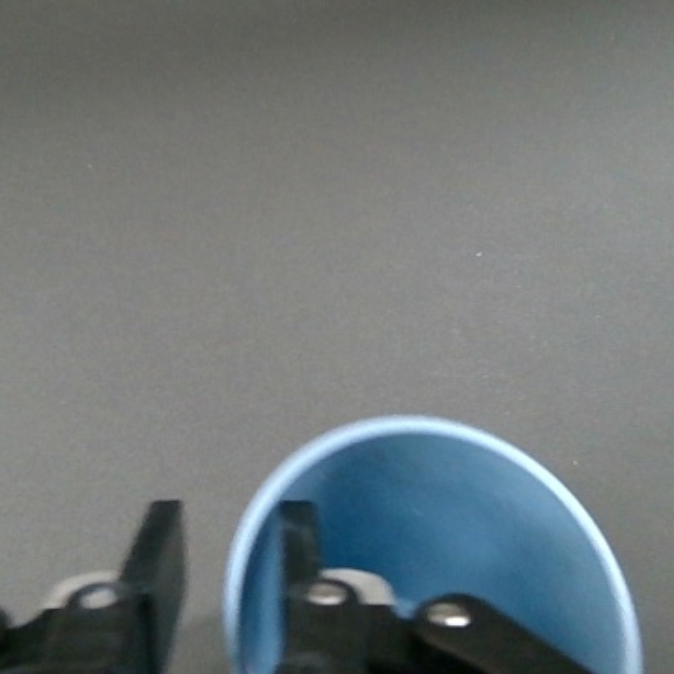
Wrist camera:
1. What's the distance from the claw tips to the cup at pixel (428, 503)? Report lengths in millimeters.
I estimate 55 mm.
